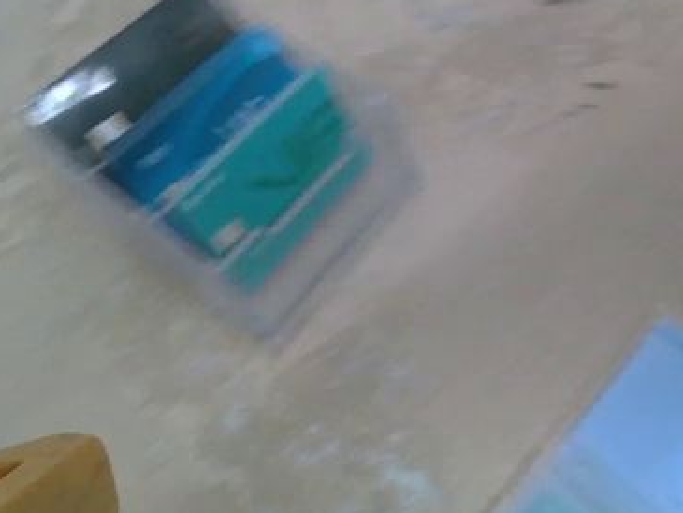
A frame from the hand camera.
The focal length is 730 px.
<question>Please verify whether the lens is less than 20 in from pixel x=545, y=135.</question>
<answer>yep</answer>
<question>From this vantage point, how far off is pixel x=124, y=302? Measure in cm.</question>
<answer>It's 32.9 cm away.</answer>
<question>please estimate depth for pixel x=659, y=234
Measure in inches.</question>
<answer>Around 12.1 in.</answer>
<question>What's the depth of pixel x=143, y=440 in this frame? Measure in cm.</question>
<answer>I'd estimate 29.5 cm.</answer>
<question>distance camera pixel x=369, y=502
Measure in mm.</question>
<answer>270 mm from the camera.</answer>
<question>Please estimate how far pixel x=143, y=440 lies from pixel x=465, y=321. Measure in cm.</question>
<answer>roughly 13.3 cm</answer>
